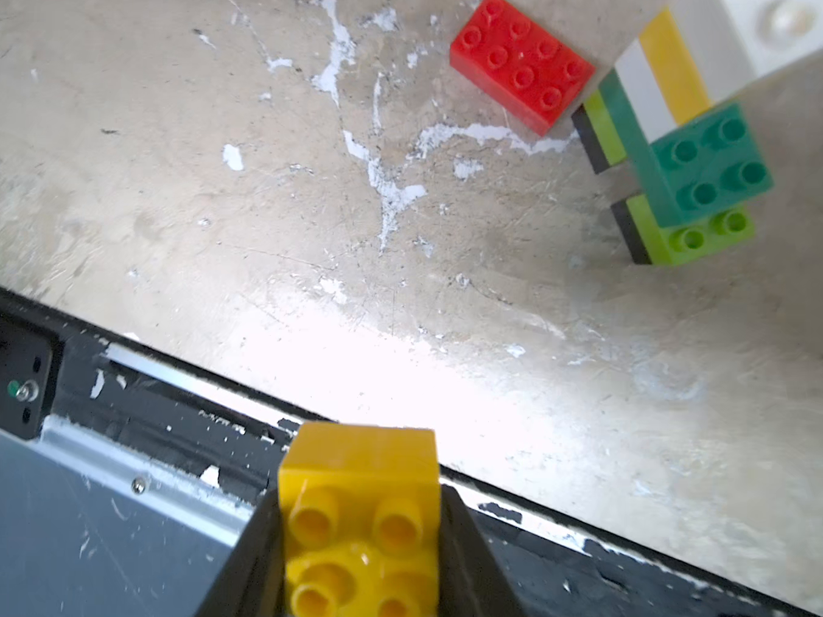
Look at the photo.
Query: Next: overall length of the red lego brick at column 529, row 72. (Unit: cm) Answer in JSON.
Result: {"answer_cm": 6.2}
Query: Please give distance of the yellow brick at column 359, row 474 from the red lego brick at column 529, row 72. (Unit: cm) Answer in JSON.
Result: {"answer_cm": 19.4}
